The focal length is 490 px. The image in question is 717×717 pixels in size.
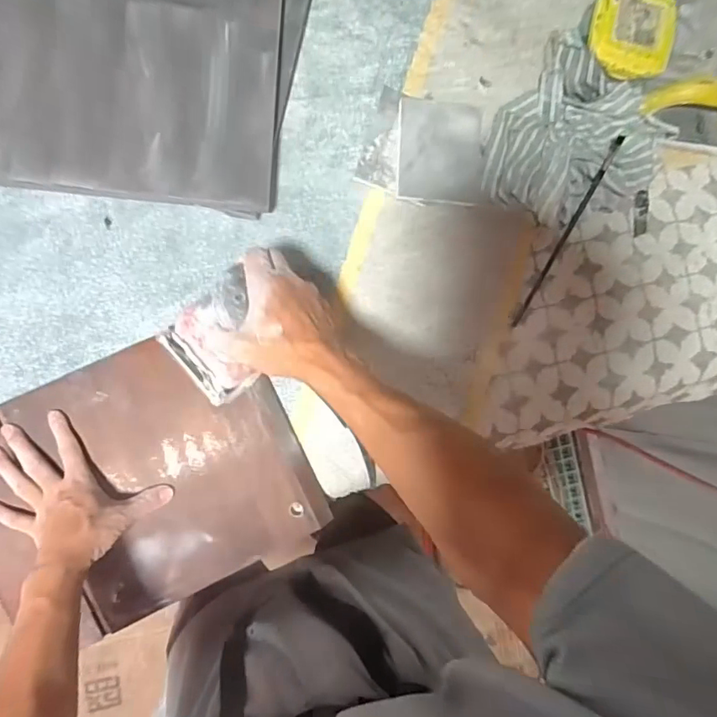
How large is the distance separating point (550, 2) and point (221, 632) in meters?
0.910

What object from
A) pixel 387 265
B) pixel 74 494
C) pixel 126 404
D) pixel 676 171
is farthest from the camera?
pixel 676 171

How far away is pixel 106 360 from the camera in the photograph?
21.54 inches

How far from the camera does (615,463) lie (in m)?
1.442

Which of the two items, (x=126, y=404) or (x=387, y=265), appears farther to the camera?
(x=387, y=265)

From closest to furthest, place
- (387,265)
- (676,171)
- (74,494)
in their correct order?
(74,494) < (387,265) < (676,171)

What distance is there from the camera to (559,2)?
2.284 ft

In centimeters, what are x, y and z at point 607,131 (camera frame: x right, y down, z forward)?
(31.4, -28.8, 66.4)

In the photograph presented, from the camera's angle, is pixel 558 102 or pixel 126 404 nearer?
pixel 126 404

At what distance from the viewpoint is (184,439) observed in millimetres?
556

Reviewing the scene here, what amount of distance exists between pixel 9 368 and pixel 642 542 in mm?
1528

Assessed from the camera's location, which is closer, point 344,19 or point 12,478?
point 12,478

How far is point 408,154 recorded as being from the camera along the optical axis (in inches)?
24.17

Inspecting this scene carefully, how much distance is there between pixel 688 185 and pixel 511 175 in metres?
0.275

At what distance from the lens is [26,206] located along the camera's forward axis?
1.800 ft

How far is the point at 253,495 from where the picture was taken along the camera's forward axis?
1.877 feet

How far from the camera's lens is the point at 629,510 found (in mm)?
1428

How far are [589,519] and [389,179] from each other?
132.4 centimetres

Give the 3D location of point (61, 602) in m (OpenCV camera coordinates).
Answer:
(-0.257, 0.211, 0.403)

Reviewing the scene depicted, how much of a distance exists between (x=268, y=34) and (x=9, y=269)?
40.1 cm

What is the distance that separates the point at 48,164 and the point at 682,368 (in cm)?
83.4

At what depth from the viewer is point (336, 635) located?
0.444 metres

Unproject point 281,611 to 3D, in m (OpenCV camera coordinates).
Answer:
(-0.084, 0.274, 0.521)
